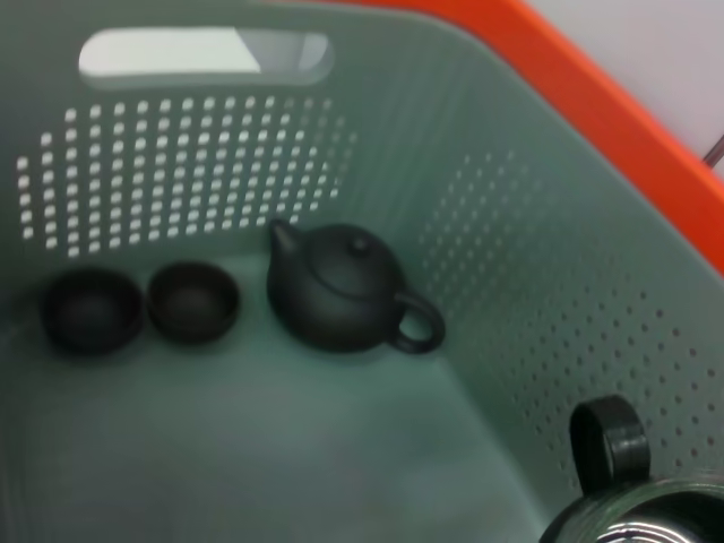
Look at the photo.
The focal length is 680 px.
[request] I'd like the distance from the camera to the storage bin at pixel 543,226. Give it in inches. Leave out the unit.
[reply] 12.6
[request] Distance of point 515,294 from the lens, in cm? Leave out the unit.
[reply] 34.3
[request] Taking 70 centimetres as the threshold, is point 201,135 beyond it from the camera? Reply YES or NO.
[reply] NO
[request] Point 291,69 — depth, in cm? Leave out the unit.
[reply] 33.6
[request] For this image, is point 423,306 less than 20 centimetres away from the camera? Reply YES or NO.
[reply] NO
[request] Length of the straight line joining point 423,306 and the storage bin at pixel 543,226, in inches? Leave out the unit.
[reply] 3.6
